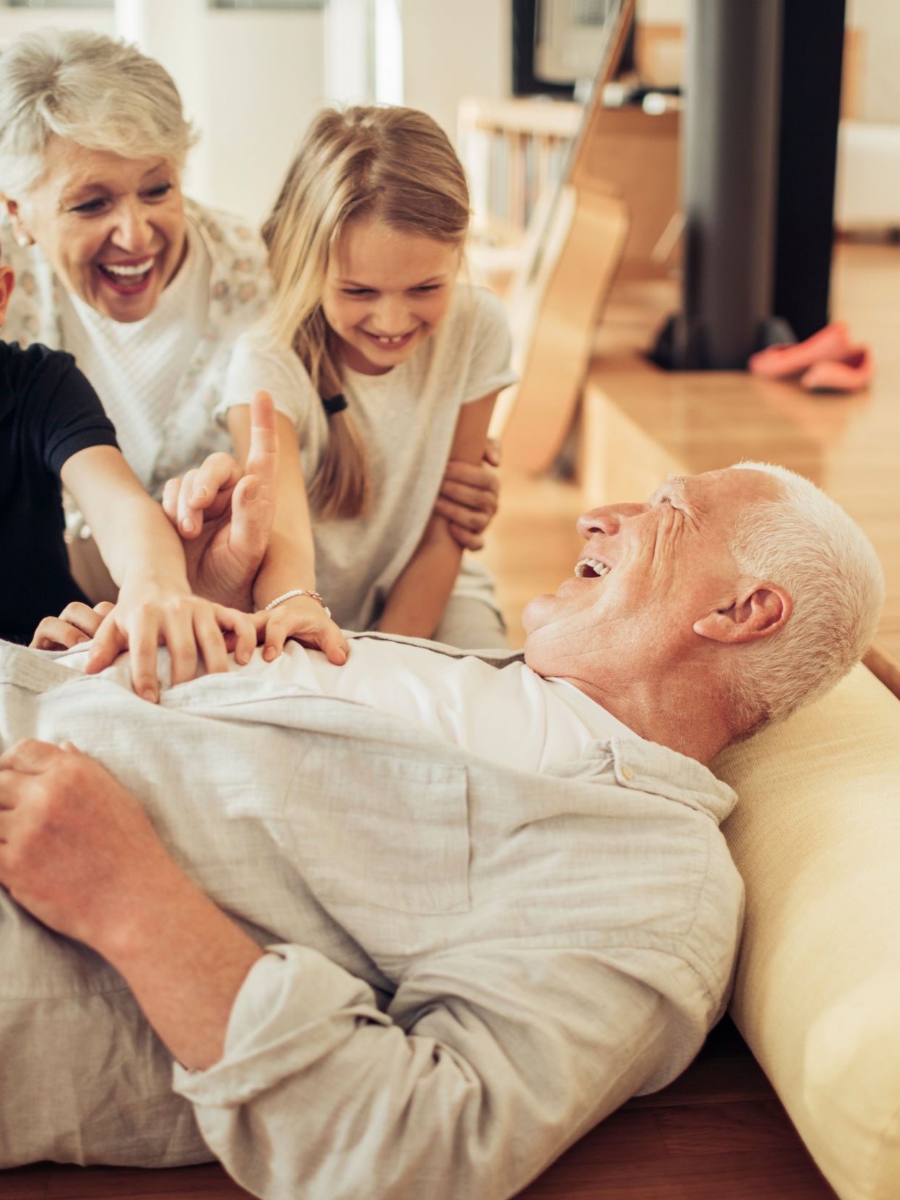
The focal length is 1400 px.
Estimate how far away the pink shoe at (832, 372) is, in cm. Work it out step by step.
Opposite edges: (800, 384), (872, 358)
Actual size across the view: about 17.2 cm
Apparent size = sqrt((872 - 800)^2 + (384 - 358)^2) = 77 px
Distance from the camera = focal length * actual size / apparent size = 1400 * 17.2 / 77 = 312.7 cm
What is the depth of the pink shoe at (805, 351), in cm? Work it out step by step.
Opposite edges: (751, 373), (851, 335)
Actual size across the view: about 25.1 cm
Apparent size = sqrt((851 - 751)^2 + (373 - 335)^2) = 107 px
Distance from the camera = focal length * actual size / apparent size = 1400 * 25.1 / 107 = 328.4 cm
